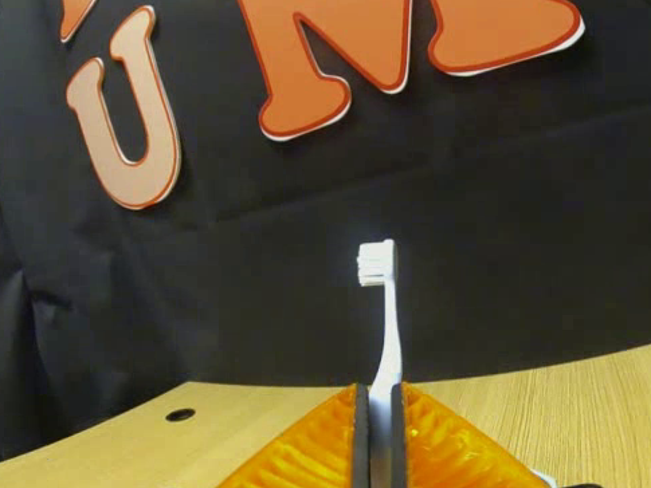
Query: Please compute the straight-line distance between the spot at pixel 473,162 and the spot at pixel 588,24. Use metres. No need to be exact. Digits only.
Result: 0.20
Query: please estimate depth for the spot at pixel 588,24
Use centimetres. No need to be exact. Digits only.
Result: 29
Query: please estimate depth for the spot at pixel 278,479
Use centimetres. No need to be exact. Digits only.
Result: 9
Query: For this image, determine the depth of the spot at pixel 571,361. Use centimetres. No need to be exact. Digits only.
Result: 46
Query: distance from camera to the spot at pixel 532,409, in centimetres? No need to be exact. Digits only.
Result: 41
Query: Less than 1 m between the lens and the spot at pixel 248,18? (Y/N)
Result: Y
